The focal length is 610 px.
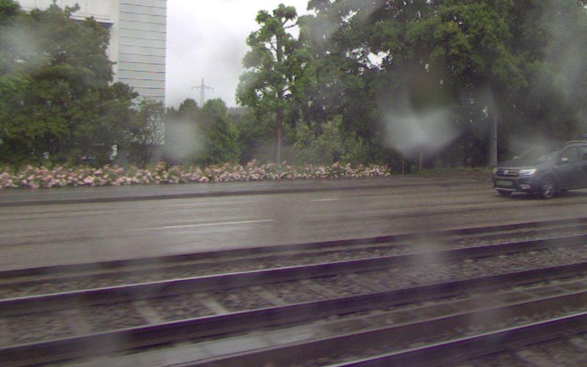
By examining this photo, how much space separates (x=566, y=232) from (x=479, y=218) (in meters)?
1.93

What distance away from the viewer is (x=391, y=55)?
26322 millimetres

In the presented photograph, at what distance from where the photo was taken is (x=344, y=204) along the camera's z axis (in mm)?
14254

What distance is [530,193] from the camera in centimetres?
1648

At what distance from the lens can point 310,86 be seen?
94.9 ft

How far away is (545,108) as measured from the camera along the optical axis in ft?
103

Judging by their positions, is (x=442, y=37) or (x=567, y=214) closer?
(x=567, y=214)

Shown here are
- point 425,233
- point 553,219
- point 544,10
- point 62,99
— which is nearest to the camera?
point 425,233

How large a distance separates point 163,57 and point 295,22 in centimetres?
4564

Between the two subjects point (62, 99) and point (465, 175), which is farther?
point (62, 99)

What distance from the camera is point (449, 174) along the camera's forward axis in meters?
23.2

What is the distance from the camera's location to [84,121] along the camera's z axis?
31318 mm

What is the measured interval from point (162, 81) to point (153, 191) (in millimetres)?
52156

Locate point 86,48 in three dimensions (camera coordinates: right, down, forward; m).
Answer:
(-11.31, -7.14, 33.74)

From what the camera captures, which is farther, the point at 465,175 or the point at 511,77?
the point at 511,77

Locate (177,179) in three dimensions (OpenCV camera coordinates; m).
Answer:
(-3.98, -0.18, 21.56)

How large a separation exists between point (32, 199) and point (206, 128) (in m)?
58.4

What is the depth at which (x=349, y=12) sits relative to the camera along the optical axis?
93.4 ft

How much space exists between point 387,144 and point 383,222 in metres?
29.9

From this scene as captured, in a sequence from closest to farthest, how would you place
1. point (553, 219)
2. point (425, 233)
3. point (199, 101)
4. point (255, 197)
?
point (425, 233)
point (553, 219)
point (255, 197)
point (199, 101)

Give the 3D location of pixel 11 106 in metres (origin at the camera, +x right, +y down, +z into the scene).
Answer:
(-14.94, -3.98, 33.23)

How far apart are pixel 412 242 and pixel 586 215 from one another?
435cm

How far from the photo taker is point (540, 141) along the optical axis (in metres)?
33.0
